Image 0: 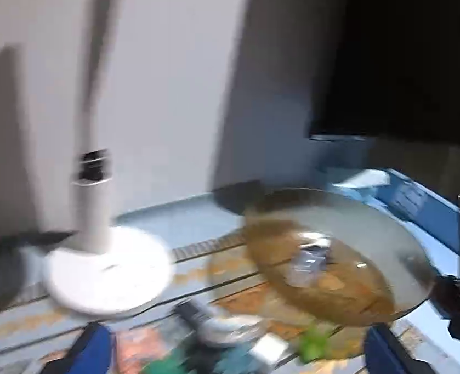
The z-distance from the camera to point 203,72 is forty-five centimetres.
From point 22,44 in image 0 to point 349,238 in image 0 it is fifty-three centimetres.
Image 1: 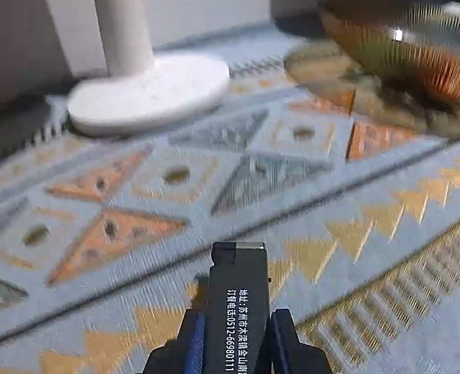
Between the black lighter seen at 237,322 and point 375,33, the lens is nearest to the black lighter seen at 237,322.
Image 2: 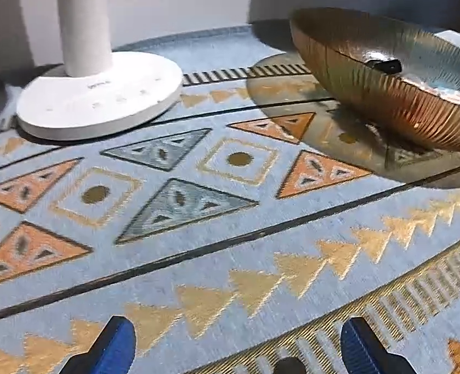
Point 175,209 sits nineteen centimetres from the camera.
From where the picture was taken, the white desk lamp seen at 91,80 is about twenty-eight centimetres away.
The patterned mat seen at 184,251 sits seventeen centimetres from the camera.
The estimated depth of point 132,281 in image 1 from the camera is fifteen centimetres.
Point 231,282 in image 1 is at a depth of twelve centimetres.
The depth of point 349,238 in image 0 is fifty-two centimetres.
